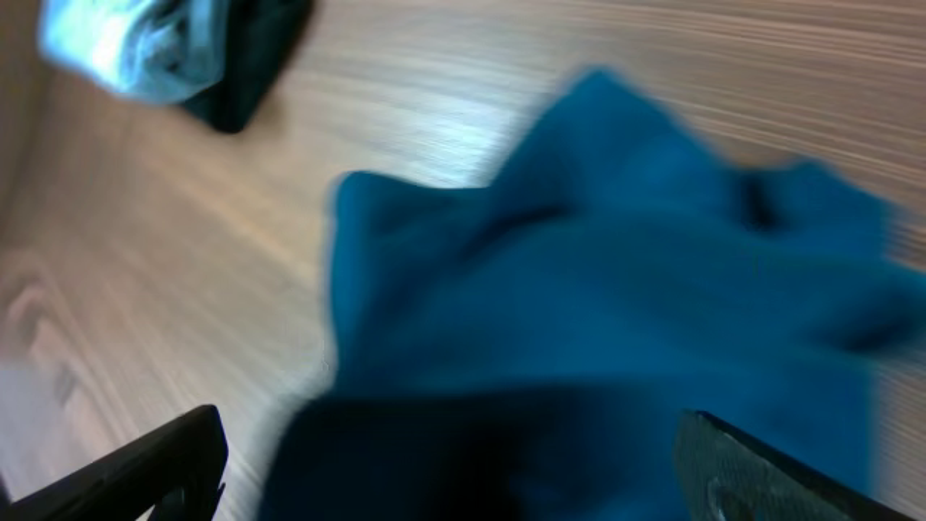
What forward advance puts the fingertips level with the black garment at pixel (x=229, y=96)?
30.7 cm along the approach axis.
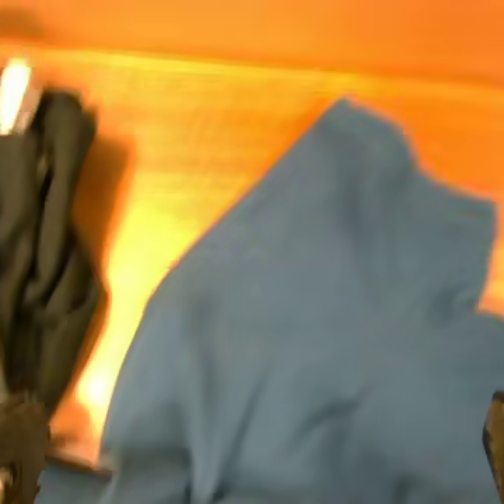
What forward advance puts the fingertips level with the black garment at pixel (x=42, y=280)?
16.7 cm along the approach axis.
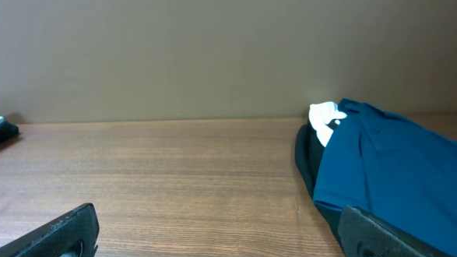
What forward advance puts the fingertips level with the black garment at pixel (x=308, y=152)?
32.4 cm along the approach axis.
